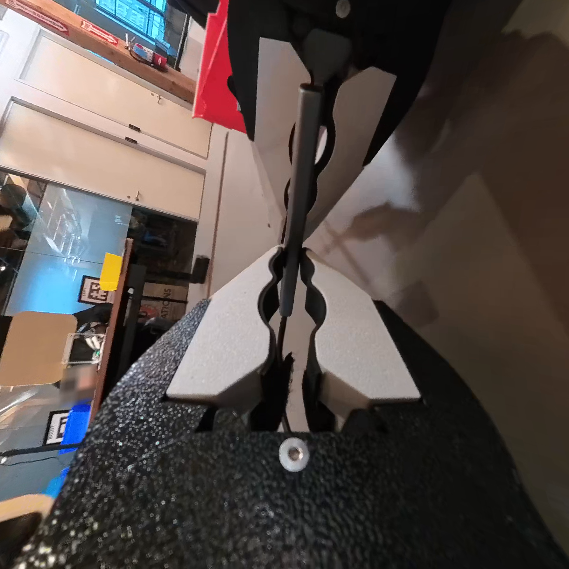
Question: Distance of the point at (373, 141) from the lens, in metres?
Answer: ~0.129 metres

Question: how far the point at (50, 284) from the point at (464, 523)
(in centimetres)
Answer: ~415.9 centimetres

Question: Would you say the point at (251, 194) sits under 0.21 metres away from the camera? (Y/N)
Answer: N

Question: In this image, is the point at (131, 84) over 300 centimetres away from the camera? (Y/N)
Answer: Y

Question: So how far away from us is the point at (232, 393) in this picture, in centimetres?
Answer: ~6.7 centimetres

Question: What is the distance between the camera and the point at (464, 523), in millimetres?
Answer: ~42 millimetres

